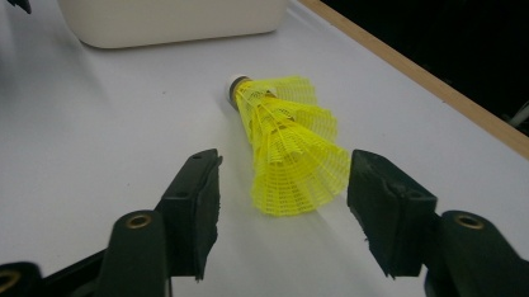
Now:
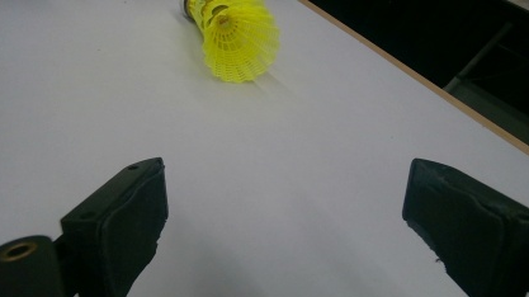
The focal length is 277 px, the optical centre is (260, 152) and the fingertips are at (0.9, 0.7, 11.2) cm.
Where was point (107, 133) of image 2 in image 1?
out of view
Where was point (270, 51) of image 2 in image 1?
[336, 173]
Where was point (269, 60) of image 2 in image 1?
[336, 187]
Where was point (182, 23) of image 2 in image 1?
[225, 111]
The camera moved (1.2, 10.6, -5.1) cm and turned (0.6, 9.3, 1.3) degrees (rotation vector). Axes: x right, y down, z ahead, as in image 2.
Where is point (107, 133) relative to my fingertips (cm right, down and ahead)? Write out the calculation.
Same point in image 1: out of view, so can't triangulate
Depth: about 16.3 cm
Right of the camera = (x - centre x) * depth / focal length = (107 - 260) * 16.3 / 277 = -9.0 cm
Down from the camera = (y - centre y) * depth / focal length = (133 - 152) * 16.3 / 277 = -1.1 cm
Offset = (right, down, depth) - fingertips = (-9.0, -1.1, 16.3) - (0.9, 0.7, 11.2) = (-9.9, -1.8, 5.1) cm
Is that point where the fingertips would close? no
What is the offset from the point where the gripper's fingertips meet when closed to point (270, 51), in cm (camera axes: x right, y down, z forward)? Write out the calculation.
Same point in image 1: (336, 173)
Lens distortion: small
With the camera's turn undone = (336, 173) rotated by (-0.6, -9.3, -1.3) degrees = (290, 174)
Parallax in y = 174 - 51 = 123 px
Pixels from centre = 174 - 152 = 22 px
Depth = (focal length * move down - pixels from centre * move ahead) / parallax = (277 * 10.6 - 22 * (-5.1)) / 123 = (2936.2 - (-112.2)) / 123 = 3048.4 / 123 = 24.8 cm
Right of the camera = (x - centre x) * depth / focal length = (270 - 260) * 24.8 / 277 = 0.9 cm
Down from the camera = (y - centre y) * depth / focal length = (51 - 152) * 24.8 / 277 = -9.0 cm
Offset = (right, down, depth) - fingertips = (0.9, -9.0, 24.8) - (0.9, 0.7, 11.2) = (0.0, -9.7, 13.6) cm
Is that point where the fingertips would close? no
